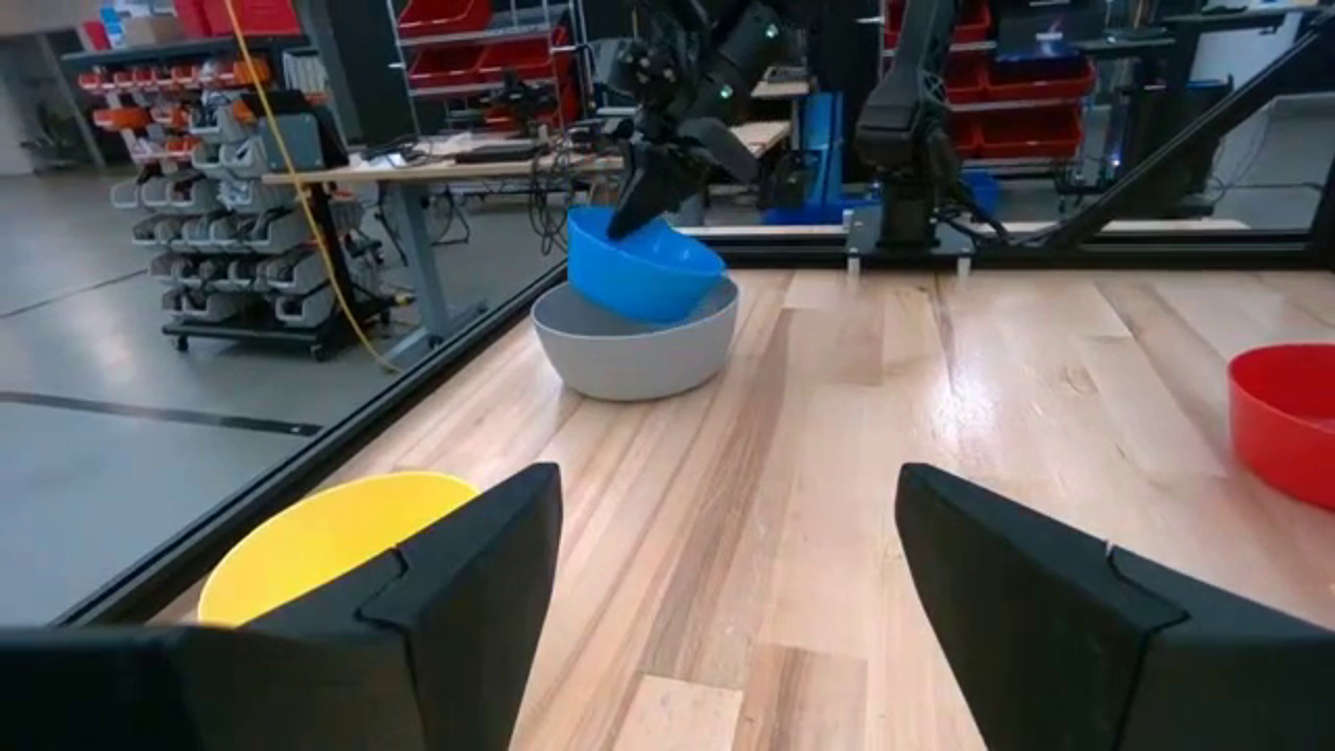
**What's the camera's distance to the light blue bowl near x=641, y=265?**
462 millimeters.

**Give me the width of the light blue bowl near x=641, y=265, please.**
110 millimeters.

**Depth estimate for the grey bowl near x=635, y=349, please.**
459 millimeters.

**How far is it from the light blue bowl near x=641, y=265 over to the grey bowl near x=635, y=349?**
57 millimeters.

